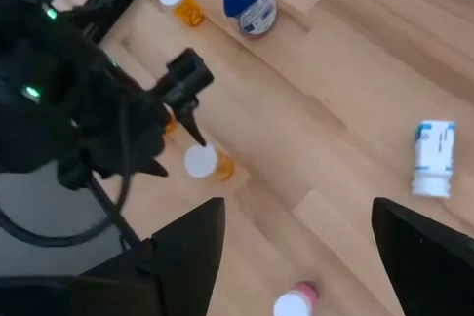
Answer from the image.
The axial distance from the jaws to the white bottle located at (436, 130) is 0.235 metres.
Relative to the gripper, the white bottle located at (436, 130) is on the right.
With respect to the gripper tips, the lateral displacement of the white round cap located at (200, 158) is 0.103 metres to the left.
